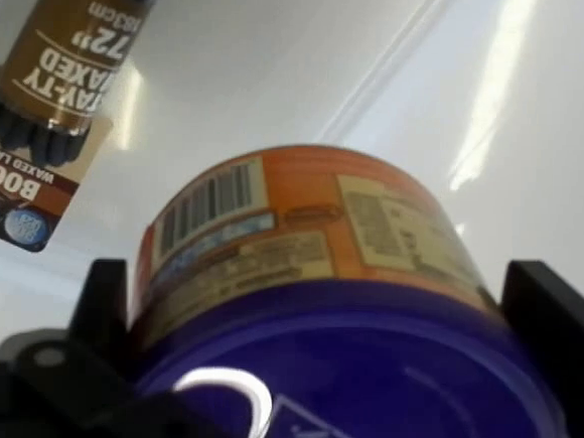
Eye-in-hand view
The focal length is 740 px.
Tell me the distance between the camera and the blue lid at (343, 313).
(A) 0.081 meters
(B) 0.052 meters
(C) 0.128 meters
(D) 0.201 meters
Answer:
C
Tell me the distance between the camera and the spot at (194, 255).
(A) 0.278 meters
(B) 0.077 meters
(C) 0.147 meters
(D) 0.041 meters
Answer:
C
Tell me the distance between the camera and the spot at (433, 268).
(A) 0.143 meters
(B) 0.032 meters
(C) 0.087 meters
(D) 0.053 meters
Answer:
A
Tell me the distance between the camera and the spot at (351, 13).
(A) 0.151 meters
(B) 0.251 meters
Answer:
B
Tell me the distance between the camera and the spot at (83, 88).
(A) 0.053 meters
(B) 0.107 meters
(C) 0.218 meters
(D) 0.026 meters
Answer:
C
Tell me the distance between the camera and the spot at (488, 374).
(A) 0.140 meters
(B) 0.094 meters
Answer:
A
